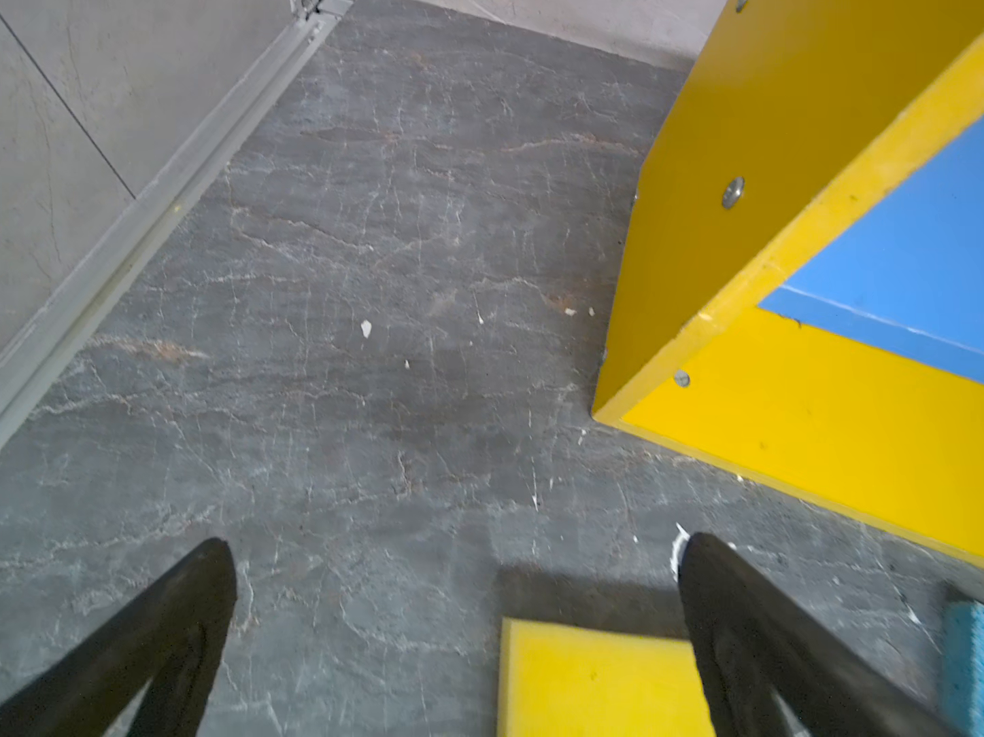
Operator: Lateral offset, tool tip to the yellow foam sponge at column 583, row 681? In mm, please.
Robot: right 51 millimetres
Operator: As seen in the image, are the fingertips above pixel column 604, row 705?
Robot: yes
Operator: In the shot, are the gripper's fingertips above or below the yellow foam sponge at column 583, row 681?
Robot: above
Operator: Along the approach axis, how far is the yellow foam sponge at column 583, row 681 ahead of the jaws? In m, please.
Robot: 0.039 metres
